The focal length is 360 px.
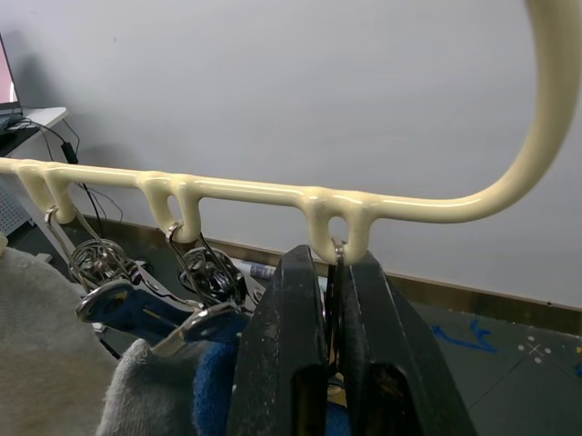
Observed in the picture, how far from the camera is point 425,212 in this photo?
7.5 centimetres

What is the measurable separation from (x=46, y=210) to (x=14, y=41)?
1158 millimetres

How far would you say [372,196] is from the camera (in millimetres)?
79

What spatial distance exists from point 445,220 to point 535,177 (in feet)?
0.064

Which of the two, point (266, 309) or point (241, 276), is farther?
point (241, 276)

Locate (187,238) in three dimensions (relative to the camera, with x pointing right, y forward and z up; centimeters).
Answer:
(-2.9, 10.0, -0.6)

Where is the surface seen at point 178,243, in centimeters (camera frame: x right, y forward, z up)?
(-3.4, 10.9, -0.9)

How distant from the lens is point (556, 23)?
0.201 feet

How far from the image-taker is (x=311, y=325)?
6.5cm

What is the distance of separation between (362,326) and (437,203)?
31 millimetres

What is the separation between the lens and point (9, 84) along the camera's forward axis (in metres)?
0.921

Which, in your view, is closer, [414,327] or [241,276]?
[414,327]

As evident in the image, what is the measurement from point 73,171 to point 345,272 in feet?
0.283

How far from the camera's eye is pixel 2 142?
0.860m

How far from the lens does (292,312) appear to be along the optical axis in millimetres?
68

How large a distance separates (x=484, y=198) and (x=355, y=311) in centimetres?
3.6

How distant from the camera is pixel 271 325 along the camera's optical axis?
0.066m

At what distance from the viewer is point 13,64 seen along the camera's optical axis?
0.987m

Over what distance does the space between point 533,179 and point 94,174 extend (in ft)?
0.373

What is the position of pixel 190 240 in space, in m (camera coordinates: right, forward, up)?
(-0.028, 0.100, -0.007)
